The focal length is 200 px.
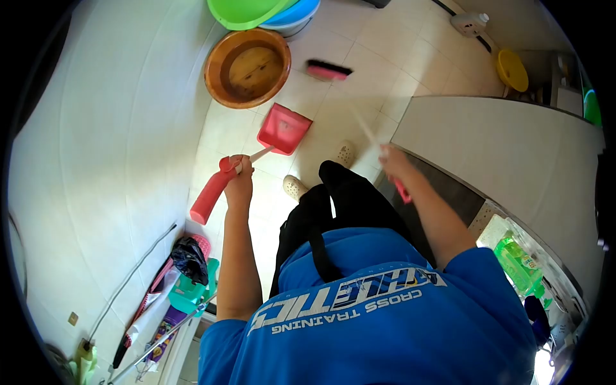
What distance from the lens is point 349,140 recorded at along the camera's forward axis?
3.257 ft

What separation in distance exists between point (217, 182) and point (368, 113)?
913 millimetres

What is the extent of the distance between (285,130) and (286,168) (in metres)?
0.216

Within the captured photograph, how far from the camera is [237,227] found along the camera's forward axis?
0.330 metres

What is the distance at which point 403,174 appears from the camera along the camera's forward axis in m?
0.392

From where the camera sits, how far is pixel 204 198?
0.236 metres

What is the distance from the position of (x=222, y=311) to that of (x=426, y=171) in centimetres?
79.9

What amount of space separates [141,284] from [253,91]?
1.245 metres

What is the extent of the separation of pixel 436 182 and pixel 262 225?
1022mm

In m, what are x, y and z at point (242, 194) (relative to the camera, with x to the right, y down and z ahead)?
(-0.124, -0.008, 0.347)

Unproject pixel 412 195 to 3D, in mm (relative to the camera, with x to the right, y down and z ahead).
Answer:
(210, -8, 371)

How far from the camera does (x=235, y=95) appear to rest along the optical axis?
0.835 meters

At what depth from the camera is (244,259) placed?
0.323 m

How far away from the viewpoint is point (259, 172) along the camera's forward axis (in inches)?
46.05

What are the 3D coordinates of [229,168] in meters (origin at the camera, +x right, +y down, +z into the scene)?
(-0.125, -0.047, 0.285)

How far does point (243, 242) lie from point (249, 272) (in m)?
0.056

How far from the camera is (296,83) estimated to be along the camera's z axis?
0.902 metres

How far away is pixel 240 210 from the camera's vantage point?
33.9 cm
